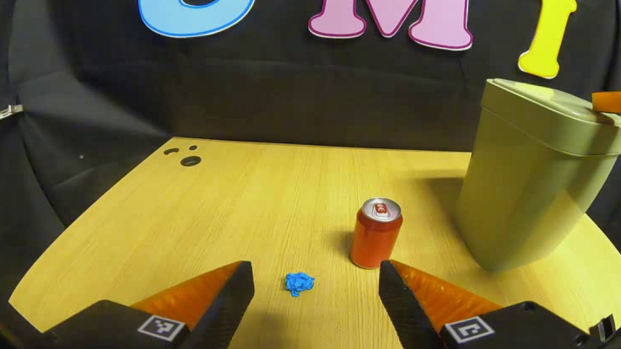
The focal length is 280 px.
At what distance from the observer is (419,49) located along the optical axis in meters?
0.493

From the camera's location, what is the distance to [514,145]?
263 mm

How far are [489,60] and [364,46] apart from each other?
29.9cm

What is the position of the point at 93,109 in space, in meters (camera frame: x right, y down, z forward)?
(-0.632, -0.193, 0.575)

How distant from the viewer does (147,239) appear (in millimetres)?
387

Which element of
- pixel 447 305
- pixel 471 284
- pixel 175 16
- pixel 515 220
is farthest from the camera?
pixel 175 16

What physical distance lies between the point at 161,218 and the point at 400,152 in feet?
1.992

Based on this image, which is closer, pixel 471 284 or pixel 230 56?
pixel 471 284

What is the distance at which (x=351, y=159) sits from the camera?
2.180 ft

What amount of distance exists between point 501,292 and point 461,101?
48.7cm

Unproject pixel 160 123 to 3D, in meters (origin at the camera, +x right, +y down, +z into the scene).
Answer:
(-0.433, -0.157, 0.681)

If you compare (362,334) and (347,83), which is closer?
(362,334)

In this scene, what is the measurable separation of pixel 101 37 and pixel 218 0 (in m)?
0.368

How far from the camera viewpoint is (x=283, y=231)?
1.444ft

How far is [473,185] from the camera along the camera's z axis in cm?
38.9

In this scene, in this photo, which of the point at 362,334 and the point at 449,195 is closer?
the point at 362,334

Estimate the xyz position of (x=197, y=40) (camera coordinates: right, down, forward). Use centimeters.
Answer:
(-26.4, -34.5, 51.2)

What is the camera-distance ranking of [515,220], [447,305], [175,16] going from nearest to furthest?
[447,305], [515,220], [175,16]

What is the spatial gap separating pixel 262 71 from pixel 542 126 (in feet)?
1.813

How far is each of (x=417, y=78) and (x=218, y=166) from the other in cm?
52.1

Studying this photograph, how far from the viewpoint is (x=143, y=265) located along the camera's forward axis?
1.106 feet

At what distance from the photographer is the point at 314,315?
29.9cm

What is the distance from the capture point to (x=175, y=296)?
0.106 meters
